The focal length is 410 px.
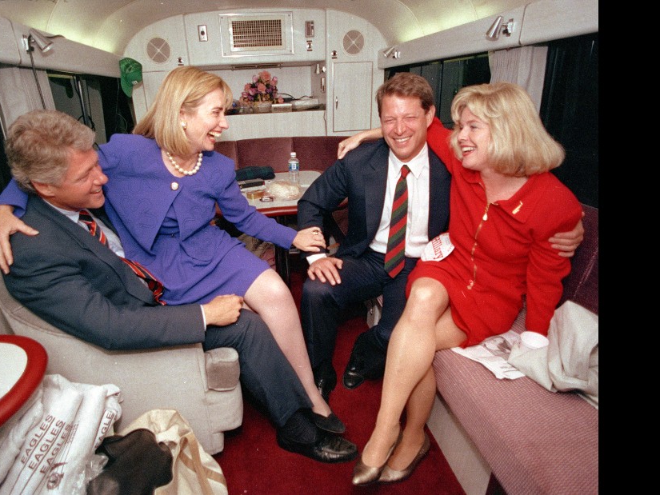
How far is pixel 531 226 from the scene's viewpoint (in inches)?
67.0

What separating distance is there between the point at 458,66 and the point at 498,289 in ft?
10.8

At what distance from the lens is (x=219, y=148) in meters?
5.02

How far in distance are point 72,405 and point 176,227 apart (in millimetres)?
955

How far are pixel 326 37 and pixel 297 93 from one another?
0.97 m

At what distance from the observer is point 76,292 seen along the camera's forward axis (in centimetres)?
136

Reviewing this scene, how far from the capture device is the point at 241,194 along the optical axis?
219 centimetres

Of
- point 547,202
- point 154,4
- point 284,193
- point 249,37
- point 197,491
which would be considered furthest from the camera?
point 249,37

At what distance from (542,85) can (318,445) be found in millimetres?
3031

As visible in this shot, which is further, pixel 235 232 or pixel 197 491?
pixel 235 232

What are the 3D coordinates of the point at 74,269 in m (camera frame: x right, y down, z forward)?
(-0.94, 0.08, 1.40)

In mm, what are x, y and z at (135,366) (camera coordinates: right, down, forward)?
(-781, 479, 1555)

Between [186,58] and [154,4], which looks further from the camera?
[186,58]

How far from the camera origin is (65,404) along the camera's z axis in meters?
1.21

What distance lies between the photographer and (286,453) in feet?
6.39

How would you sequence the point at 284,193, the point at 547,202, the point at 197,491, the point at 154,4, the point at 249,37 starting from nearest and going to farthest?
the point at 197,491, the point at 547,202, the point at 284,193, the point at 154,4, the point at 249,37

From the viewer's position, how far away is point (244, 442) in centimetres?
200

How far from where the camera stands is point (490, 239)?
183 centimetres

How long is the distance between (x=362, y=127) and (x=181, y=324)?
5.24 metres

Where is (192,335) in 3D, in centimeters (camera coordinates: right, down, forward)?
(-54, 34, 154)

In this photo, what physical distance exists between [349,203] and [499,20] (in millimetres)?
1941

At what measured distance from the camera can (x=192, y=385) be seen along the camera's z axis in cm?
166

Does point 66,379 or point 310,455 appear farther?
point 310,455
